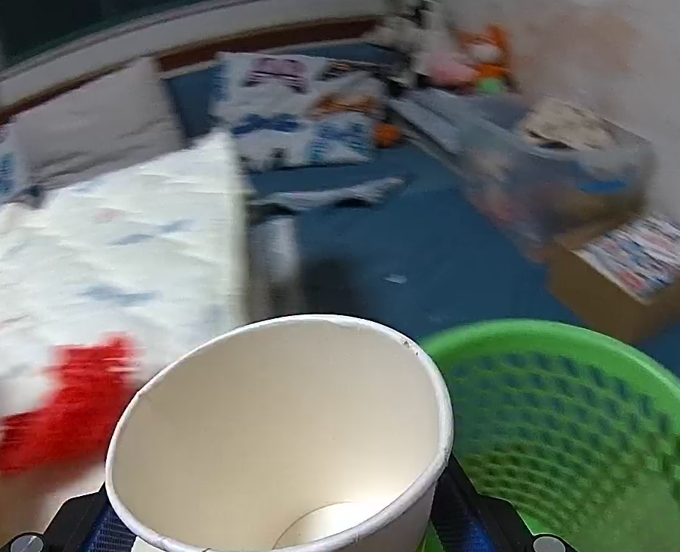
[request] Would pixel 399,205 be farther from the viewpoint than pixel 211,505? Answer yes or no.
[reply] yes
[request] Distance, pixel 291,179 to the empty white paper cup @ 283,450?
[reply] approximately 129.6 cm
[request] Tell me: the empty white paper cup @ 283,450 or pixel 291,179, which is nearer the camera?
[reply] the empty white paper cup @ 283,450
